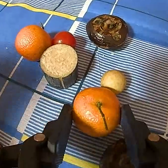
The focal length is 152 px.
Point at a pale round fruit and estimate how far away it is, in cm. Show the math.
Position in the image: (113, 81)
Opposite edges: (103, 75), (126, 86)
Apparent span = sqrt((126 - 103)**2 + (86 - 75)**2) = 25 px
True span ~ 2.3 cm
Distance from the camera = focal length * true span / apparent span = 152 * 2.3 / 25 = 14.0 cm
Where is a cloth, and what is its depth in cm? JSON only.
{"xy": [149, 4], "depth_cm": 22.0}
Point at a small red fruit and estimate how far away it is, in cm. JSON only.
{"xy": [65, 39], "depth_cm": 14.9}
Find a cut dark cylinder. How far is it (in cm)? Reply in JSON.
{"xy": [59, 65], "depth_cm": 13.0}
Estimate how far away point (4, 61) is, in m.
0.154
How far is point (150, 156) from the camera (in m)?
0.066
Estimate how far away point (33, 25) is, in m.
0.140
